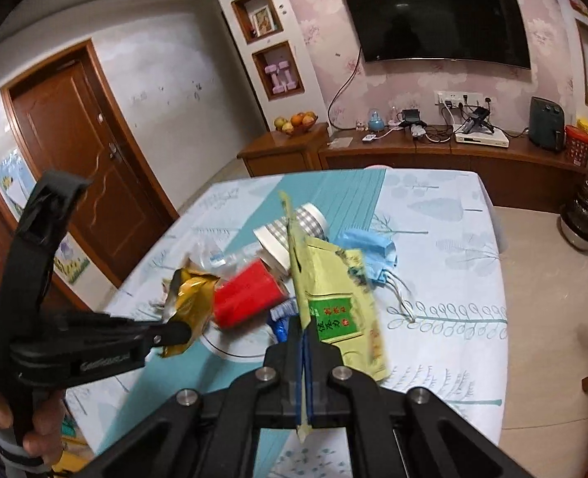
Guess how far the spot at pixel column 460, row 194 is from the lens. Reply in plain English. I'd estimate 0.34 m.
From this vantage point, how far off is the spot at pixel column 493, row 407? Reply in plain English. It's 0.13 m away.
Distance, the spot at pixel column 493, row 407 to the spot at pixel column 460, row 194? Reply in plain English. Approximately 0.32 m.
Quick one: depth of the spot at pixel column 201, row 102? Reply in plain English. I'd estimate 2.35 m.
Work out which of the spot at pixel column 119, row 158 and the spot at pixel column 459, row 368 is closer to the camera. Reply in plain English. the spot at pixel column 459, row 368
